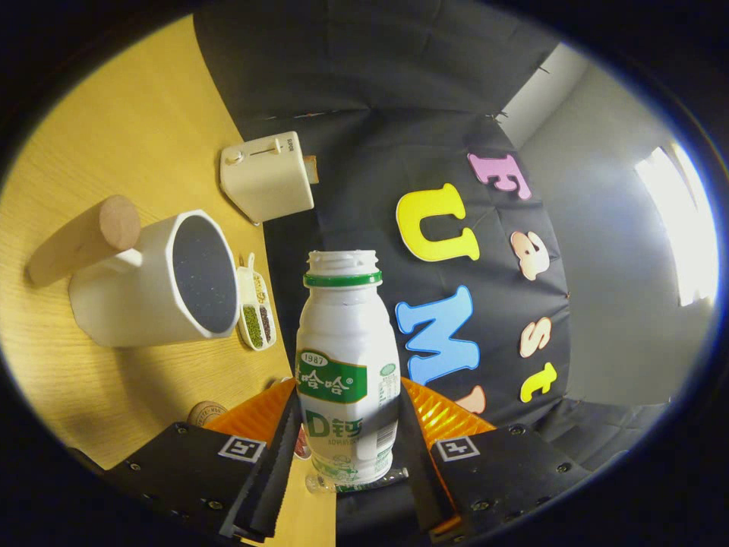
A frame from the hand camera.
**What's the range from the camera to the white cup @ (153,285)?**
10.0 centimeters

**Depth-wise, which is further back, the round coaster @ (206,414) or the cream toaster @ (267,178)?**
the cream toaster

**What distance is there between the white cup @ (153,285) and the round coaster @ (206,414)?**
21.4 centimeters

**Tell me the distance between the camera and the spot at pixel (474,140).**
104.0 centimeters

